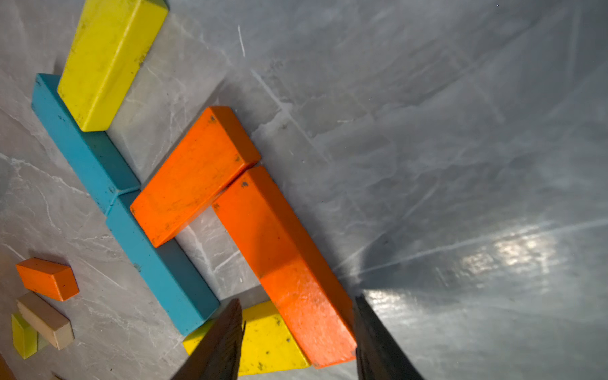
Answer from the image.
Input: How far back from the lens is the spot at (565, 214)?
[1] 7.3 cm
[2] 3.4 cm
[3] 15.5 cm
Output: 1
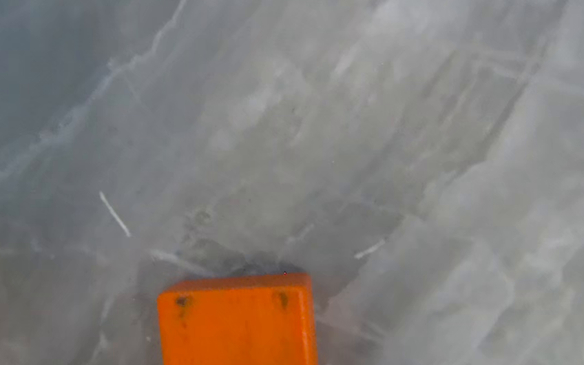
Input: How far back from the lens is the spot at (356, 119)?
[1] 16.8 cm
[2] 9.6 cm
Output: 2
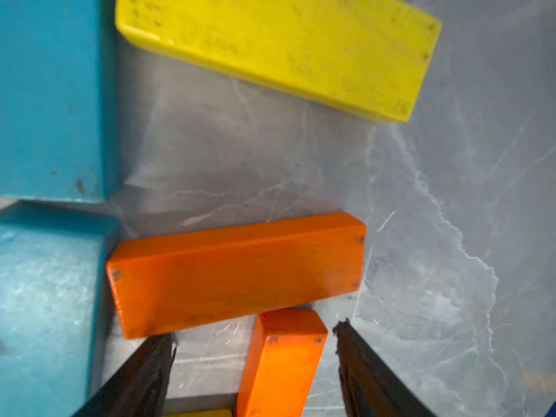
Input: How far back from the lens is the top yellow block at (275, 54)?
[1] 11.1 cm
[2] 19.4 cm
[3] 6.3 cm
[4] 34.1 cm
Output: 3
